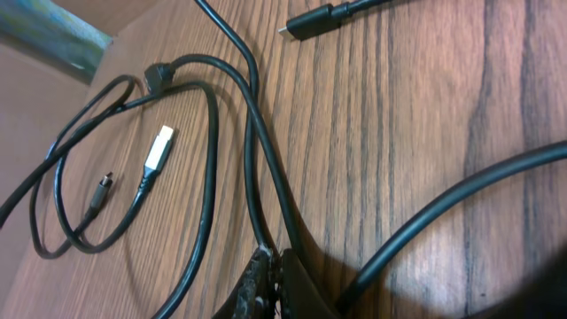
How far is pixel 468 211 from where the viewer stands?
0.258 ft

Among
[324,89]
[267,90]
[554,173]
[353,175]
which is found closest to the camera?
[554,173]

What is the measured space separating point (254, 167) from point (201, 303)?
6.5 centimetres

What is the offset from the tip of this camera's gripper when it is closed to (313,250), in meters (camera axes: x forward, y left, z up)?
(0.009, -0.012, 0.002)

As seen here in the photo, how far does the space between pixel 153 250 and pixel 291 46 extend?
0.136 metres

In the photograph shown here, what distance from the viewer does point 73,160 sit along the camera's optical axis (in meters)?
0.307

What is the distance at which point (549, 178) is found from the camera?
71mm

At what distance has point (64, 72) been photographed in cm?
35.7

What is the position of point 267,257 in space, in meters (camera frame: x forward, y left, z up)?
(0.084, 0.004, -0.029)

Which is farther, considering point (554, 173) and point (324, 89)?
point (324, 89)

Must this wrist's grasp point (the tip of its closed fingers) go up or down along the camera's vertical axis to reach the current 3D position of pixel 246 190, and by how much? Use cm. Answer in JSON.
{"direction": "up", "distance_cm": 2.0}

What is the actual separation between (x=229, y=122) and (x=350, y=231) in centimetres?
9.2

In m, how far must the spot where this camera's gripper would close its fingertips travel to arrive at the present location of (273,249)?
0.019

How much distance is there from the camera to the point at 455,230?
0.259 ft

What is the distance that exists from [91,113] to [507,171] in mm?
371

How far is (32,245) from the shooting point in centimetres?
29.7

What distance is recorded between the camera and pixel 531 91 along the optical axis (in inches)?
3.10

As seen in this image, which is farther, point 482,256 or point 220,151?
point 220,151

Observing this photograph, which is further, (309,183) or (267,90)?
(267,90)

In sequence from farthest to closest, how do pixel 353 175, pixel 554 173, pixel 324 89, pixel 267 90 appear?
pixel 267 90 > pixel 324 89 > pixel 353 175 > pixel 554 173

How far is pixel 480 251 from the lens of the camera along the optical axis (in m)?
0.074

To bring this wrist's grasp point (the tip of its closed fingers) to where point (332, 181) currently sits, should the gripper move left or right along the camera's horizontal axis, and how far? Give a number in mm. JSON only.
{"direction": "right", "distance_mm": 19}

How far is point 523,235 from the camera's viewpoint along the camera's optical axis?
0.070 metres

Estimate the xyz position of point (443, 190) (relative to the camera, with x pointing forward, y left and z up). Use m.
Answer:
(0.084, -0.048, -0.009)

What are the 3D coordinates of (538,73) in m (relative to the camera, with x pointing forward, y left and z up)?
(0.079, -0.072, 0.024)

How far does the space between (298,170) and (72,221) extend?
0.242 meters
